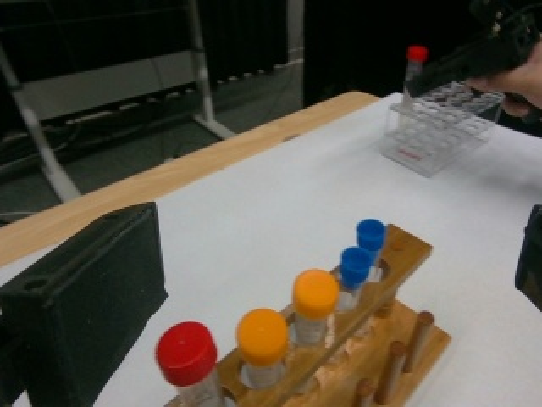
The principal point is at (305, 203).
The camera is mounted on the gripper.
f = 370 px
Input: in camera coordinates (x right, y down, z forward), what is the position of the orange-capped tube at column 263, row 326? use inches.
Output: (-0.7, 1.9, 5.8)
